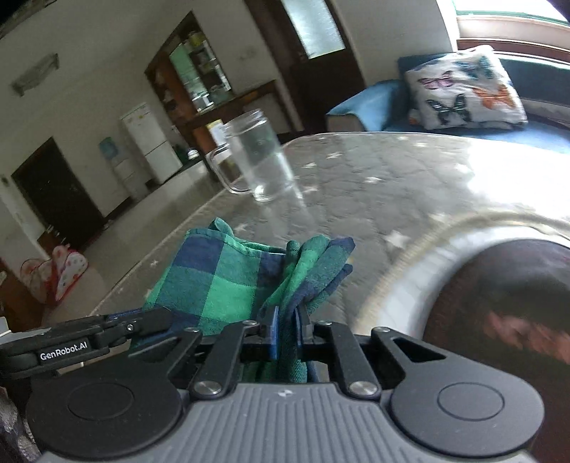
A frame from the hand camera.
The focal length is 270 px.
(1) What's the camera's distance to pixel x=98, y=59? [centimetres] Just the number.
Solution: 303
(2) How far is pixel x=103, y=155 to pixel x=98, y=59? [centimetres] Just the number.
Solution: 198
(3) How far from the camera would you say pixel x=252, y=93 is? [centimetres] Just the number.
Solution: 230
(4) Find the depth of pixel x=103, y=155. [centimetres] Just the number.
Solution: 379
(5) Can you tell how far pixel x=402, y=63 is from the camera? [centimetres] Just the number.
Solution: 135
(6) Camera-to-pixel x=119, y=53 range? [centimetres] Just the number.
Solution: 323
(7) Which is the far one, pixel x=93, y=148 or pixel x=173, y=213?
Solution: pixel x=93, y=148
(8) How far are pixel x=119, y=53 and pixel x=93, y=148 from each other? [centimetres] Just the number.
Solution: 194
